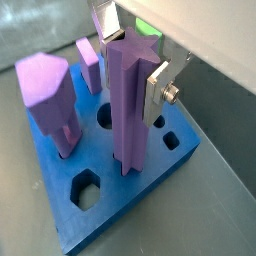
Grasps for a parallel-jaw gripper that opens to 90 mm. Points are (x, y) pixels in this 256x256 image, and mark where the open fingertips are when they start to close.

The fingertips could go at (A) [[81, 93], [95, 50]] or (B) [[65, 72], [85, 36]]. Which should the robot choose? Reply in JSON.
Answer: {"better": "A", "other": "slips"}

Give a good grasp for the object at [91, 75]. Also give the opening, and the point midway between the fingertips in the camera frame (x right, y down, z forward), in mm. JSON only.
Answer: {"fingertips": [[77, 75], [100, 64]], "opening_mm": 44, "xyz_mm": [-64, -78, 279]}

